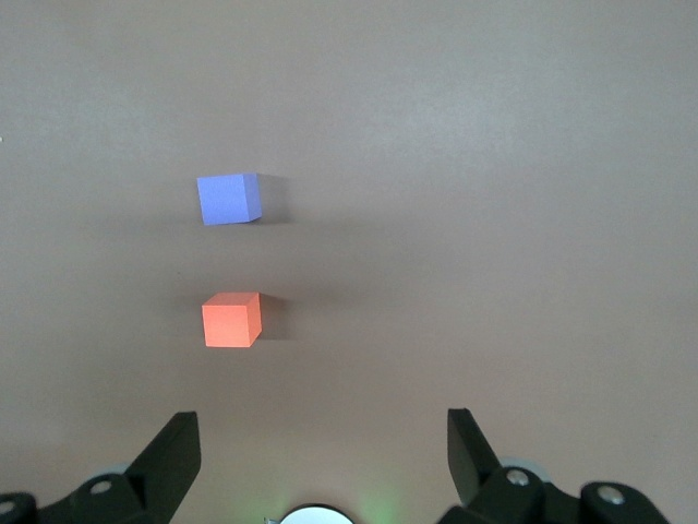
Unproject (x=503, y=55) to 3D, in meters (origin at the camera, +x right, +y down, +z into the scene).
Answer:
(0.190, -0.262, 0.526)

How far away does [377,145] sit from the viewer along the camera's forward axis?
1.848ft

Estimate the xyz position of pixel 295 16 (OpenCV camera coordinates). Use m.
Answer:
(-0.072, -0.314, 0.533)

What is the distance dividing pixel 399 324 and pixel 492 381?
165 millimetres

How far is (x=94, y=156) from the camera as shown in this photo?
0.595m

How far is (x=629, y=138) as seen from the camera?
1.762 feet

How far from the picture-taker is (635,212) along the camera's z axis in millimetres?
558

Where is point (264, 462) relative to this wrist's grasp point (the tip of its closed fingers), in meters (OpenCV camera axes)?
(-0.134, 0.269, 0.530)

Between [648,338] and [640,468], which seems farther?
[640,468]

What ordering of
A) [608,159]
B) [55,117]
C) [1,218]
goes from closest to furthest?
[608,159]
[55,117]
[1,218]

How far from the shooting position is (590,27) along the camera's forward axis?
511 millimetres

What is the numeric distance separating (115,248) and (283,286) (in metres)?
0.258

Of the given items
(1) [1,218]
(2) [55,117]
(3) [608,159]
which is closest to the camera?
(3) [608,159]

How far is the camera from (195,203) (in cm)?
60.0

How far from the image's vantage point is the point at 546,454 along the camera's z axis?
653 mm

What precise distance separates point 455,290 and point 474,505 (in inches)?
20.53

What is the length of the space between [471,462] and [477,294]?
506 mm

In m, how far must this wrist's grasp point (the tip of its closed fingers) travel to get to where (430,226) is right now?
0.450

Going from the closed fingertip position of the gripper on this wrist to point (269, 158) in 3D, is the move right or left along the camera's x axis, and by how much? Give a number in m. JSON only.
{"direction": "left", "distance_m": 0.101}

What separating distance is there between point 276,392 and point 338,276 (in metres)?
0.215

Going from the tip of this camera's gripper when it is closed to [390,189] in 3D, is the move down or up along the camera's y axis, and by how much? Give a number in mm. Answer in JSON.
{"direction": "up", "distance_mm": 161}

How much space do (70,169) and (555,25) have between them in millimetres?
680

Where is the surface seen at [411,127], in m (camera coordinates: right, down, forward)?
(0.079, -0.180, 0.555)

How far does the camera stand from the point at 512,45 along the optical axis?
522 mm

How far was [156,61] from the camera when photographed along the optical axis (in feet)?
1.832

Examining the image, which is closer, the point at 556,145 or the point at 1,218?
the point at 556,145

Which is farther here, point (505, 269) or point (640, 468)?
point (640, 468)
